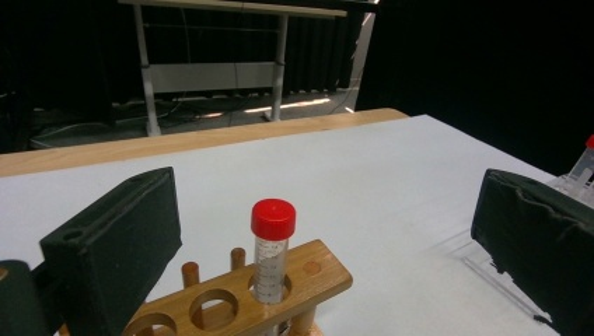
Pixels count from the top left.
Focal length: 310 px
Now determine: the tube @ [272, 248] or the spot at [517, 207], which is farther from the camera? tube @ [272, 248]
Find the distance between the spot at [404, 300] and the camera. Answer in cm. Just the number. 26.2
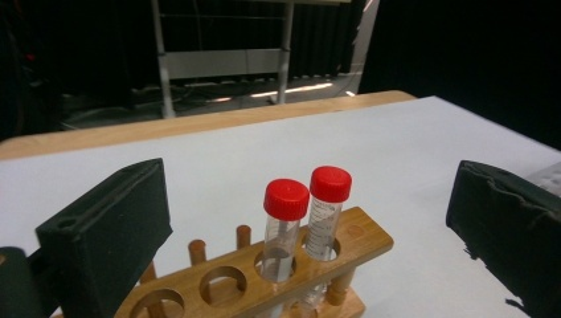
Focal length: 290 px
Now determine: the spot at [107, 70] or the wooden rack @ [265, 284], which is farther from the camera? spot at [107, 70]
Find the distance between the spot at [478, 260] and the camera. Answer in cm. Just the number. 27.8
